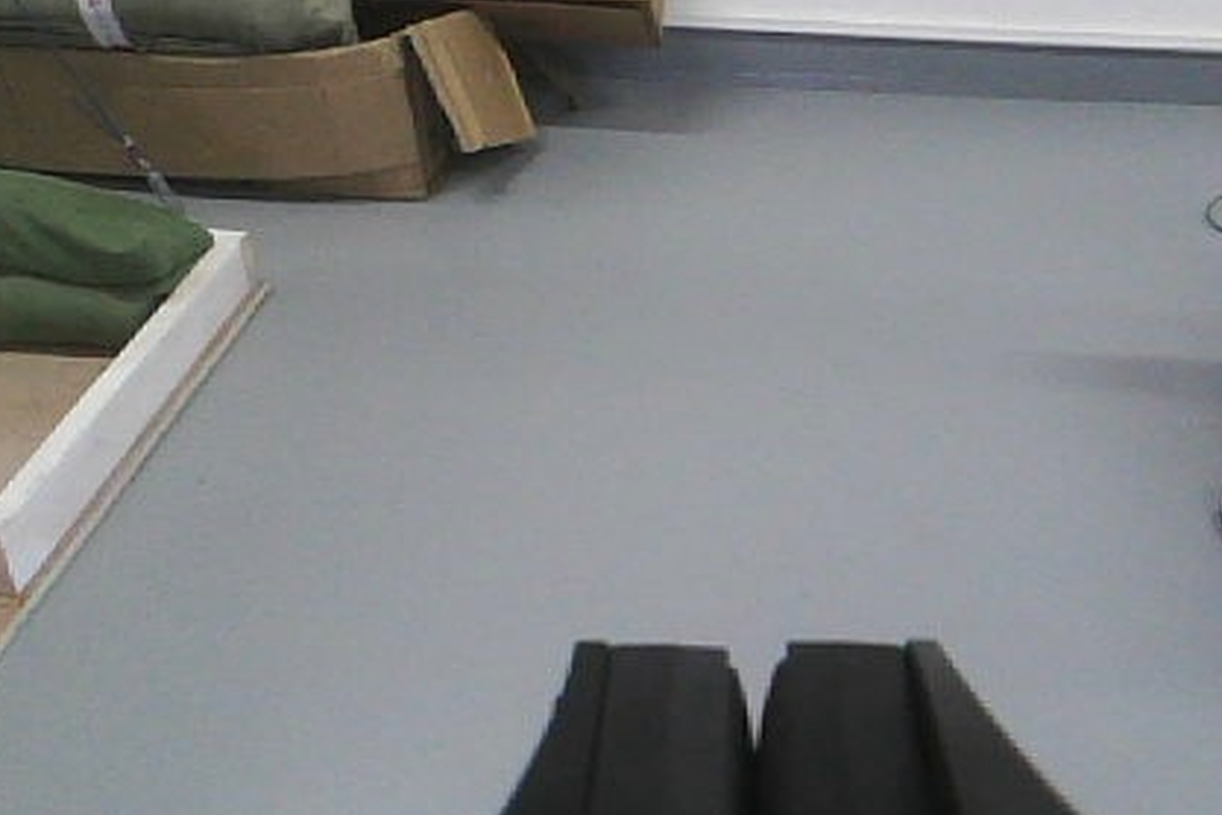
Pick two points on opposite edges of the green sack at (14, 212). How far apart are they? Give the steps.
True size ≈ 12.4 cm
Opposite edges: (10, 270), (18, 173)
Size in the image = sqrt((18 - 10)^2 + (270 - 173)^2) = 97 px
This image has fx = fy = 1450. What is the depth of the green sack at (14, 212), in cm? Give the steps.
Depth = focal length * true size / size in the image = 1450 * 12.4 / 97 = 185.4 cm
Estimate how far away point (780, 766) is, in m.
0.112
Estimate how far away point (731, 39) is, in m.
2.711
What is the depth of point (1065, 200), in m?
2.359
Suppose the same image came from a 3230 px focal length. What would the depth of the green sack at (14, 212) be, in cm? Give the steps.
Depth = focal length * true size / size in the image = 3230 * 12.4 / 97 = 412.9 cm
